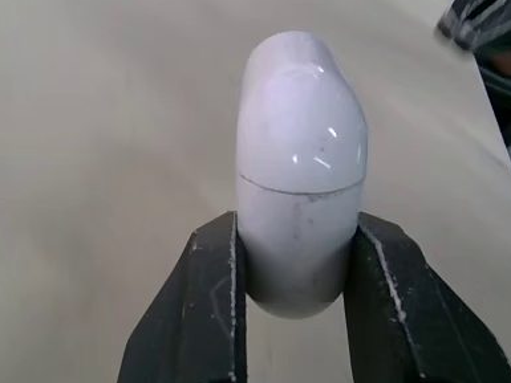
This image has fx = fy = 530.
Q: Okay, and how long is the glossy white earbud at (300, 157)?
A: 48 millimetres
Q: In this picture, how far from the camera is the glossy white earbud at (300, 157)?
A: 71 millimetres
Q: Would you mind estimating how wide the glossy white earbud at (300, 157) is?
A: 19 millimetres
